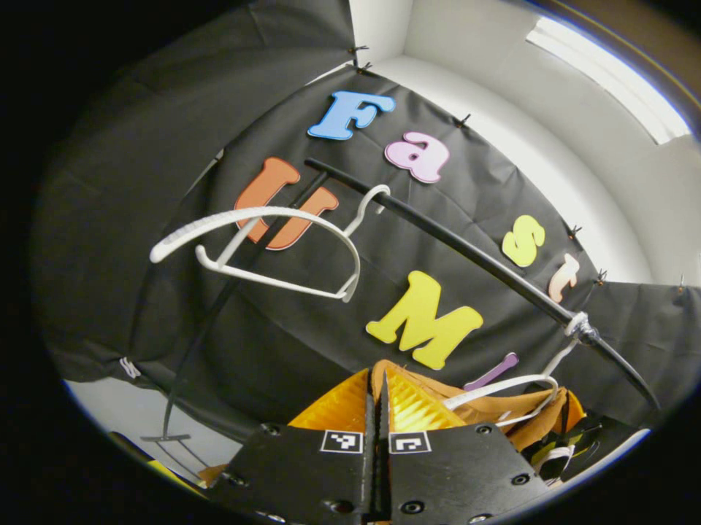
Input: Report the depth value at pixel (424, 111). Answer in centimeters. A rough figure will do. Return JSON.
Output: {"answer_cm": 72}
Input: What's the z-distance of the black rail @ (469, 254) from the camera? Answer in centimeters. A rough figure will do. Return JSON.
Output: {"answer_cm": 21}
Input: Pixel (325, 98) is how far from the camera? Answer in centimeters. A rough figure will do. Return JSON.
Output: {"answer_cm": 67}
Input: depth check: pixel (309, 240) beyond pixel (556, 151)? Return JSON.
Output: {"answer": false}
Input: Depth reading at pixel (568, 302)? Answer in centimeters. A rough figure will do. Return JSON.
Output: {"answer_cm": 63}
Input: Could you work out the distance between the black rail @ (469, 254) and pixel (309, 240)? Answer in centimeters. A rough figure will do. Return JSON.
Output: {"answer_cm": 53}
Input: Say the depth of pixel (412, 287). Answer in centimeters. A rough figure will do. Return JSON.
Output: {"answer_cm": 66}
